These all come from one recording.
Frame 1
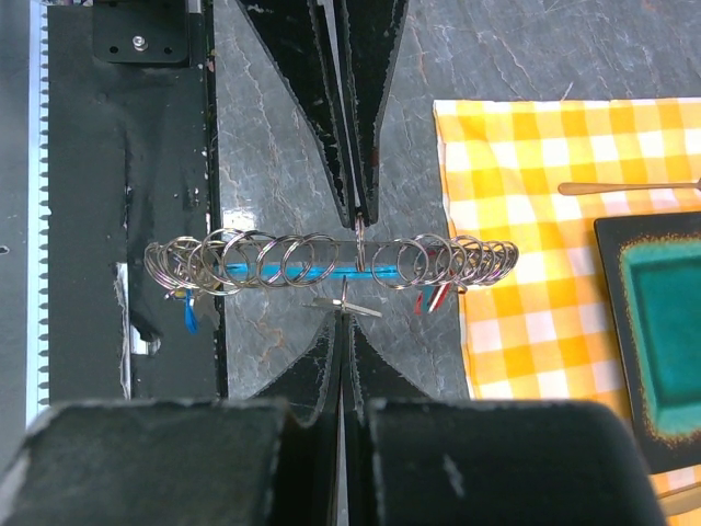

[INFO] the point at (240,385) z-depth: 31.8 cm
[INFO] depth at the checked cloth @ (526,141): 38.3 cm
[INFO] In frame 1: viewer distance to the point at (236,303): 32.6 cm
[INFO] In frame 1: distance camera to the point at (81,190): 31.7 cm
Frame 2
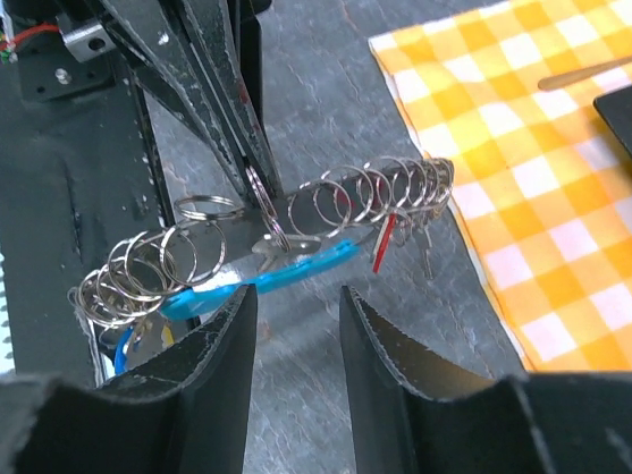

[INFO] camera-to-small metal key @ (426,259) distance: 30.4 cm
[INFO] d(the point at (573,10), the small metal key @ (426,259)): 25.1 cm
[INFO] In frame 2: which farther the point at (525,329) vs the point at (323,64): The point at (323,64)
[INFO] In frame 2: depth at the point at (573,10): 36.5 cm
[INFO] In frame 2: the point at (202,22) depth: 11.7 cm
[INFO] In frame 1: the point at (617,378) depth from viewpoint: 36.1 cm
